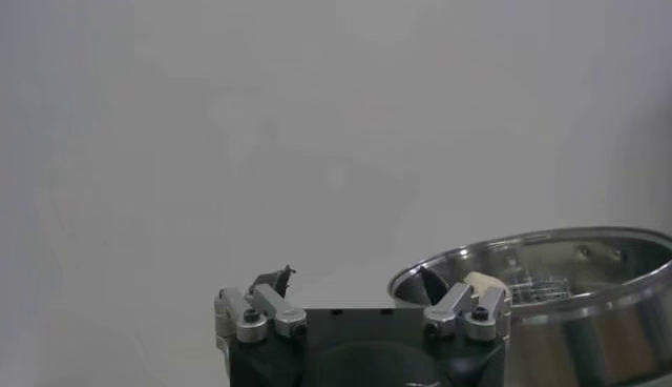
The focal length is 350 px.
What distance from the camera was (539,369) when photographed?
286 millimetres

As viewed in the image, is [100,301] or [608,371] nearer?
[608,371]

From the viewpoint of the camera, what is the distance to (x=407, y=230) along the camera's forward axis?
698 millimetres

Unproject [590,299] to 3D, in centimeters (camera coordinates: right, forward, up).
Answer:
(20.4, 27.6, -8.4)

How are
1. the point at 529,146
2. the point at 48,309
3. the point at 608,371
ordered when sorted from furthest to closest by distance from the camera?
the point at 529,146 → the point at 48,309 → the point at 608,371

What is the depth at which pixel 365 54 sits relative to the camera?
682 mm

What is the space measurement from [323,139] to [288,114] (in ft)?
0.274

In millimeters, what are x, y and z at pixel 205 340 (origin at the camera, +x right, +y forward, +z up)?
(-253, 656, -276)

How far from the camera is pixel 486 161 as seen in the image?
0.716 meters

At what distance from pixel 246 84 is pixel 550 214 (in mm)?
682

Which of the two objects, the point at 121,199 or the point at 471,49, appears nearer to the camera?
the point at 121,199

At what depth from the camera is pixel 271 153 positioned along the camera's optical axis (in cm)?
66.1

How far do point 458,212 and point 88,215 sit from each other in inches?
27.77

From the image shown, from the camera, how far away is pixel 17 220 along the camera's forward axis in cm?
60.6

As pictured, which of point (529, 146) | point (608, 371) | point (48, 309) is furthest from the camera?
point (529, 146)

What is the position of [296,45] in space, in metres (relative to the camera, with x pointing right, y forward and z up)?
(-0.080, 0.664, 0.287)

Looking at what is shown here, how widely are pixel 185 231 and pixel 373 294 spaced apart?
0.383 m

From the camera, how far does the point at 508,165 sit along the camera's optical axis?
0.722 meters

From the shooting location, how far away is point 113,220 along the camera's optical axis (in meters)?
0.627

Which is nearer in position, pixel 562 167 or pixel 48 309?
pixel 48 309

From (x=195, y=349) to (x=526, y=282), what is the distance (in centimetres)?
58.8

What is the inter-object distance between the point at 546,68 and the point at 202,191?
75.2cm

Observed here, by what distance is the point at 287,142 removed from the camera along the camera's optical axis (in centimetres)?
66.5
